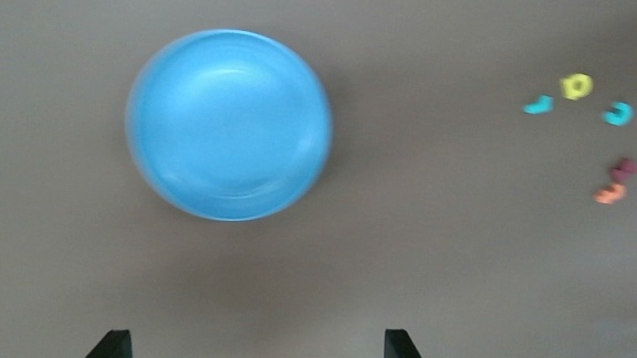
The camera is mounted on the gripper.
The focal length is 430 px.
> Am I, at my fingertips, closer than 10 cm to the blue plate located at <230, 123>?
no
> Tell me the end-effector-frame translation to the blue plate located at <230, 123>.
4.8 cm to the left, 9.3 cm up, 29.2 cm forward
